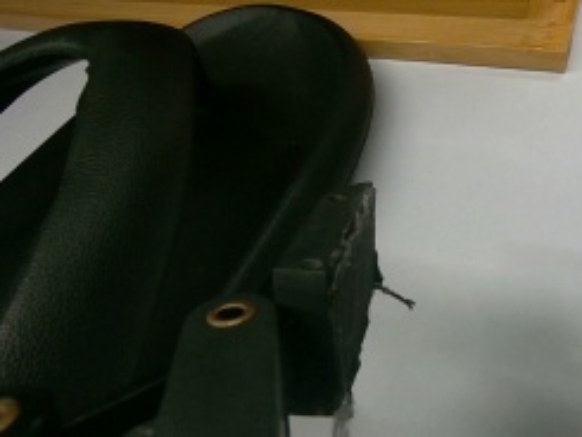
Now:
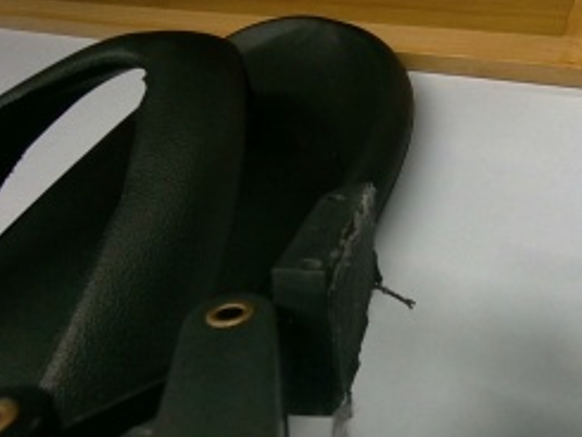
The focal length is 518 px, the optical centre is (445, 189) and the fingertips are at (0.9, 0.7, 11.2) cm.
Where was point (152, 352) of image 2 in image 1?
[94, 349]
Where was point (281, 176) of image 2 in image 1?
[239, 168]
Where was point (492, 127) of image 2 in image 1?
[455, 112]
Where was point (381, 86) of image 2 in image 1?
[341, 75]
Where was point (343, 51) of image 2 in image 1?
[302, 39]
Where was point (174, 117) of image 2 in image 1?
[116, 108]
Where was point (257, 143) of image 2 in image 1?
[214, 135]
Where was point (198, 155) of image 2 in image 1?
[141, 146]
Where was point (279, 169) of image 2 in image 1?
[236, 160]
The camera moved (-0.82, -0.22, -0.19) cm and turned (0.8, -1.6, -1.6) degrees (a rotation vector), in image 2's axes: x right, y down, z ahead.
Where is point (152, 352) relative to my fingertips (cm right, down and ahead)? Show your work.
Match in image 1: (94, 349)
Lens distortion: small
Corrected for the turn = (94, 349) rotated by (-0.8, 1.6, 1.6) degrees = (109, 344)
Shift in x = 109 − 152 = -43 px
Pixels from centre = 109 − 445 = -336 px
Depth = (focal length × move right − pixels from centre × move ahead) ÷ shift = (518 × (-0.82) − (-336) × (-0.19)) ÷ (-43) = (-424.76 − 63.84) ÷ (-43) = -488.6 ÷ (-43) = 11.4 cm
Right of the camera = (x − centre x) × depth ÷ focal length = (152 − 445) × 11.4 ÷ 518 = -6.4 cm
Down from the camera = (y − centre y) × depth ÷ focal length = (352 − 189) × 11.4 ÷ 518 = 3.6 cm
Offset = (right, down, depth) − fingertips = (-6.4, 3.6, 11.4) − (0.9, 0.7, 11.2) = (-7.3, 2.9, 0.2) cm
Between the fingers? no
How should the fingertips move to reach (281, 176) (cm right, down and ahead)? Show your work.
Match in image 1: (239, 168)
Lens distortion: small
Corrected for the turn = (239, 168) rotated by (-0.8, 1.6, 1.6) degrees = (256, 170)
Shift in x = 256 − 281 = -25 px
Pixels from centre = 256 − 445 = -189 px
Depth = (focal length × move right − pixels from centre × move ahead) ÷ shift = (518 × (-0.82) − (-189) × (-0.19)) ÷ (-25) = (-424.76 − 35.91) ÷ (-25) = -460.67 ÷ (-25) = 18.4 cm
Right of the camera = (x − centre x) × depth ÷ focal length = (281 − 445) × 18.4 ÷ 518 = -5.8 cm
Down from the camera = (y − centre y) × depth ÷ focal length = (176 − 189) × 18.4 ÷ 518 = -0.5 cm
Offset = (right, down, depth) − fingertips = (-5.8, -0.5, 18.4) − (0.9, 0.7, 11.2) = (-6.7, -1.2, 7.2) cm
Between the fingers? no
